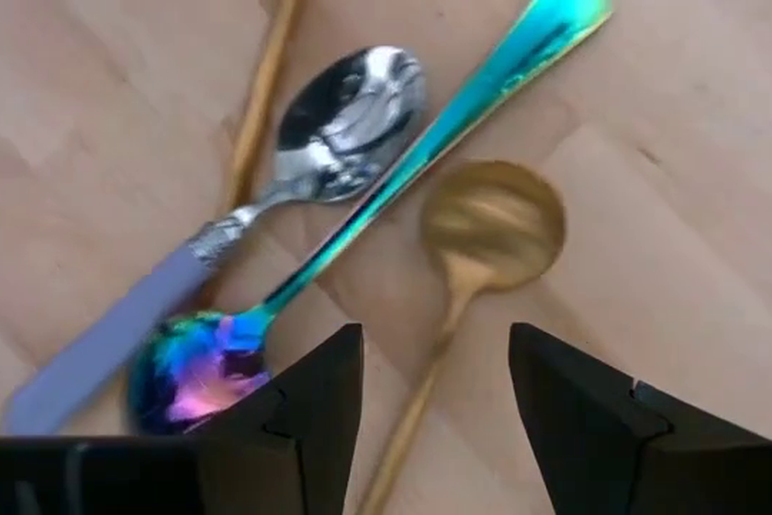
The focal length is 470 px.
| side offset from the gripper to the teal handle | Right by 1.3 inches |
| lateral correction for the iridescent spoon at [198, 371] | Left |
| the gold spoon at [493, 212] lateral side vs the fingertips | Right |
| TCP advance needed to reach the teal handle | 1.8 inches |
